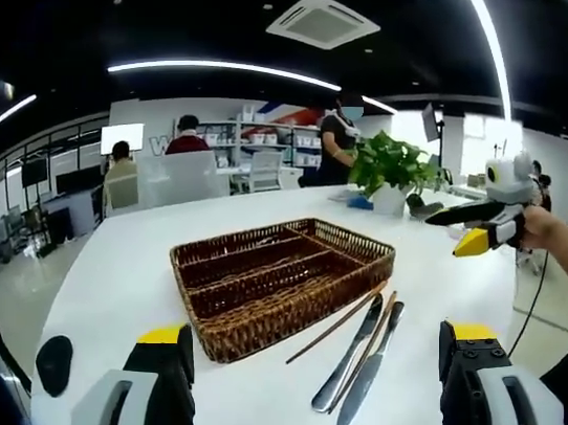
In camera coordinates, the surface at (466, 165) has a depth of 3.64 m.
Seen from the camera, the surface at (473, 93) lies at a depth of 2.71 m.
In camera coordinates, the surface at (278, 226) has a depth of 0.50 m.
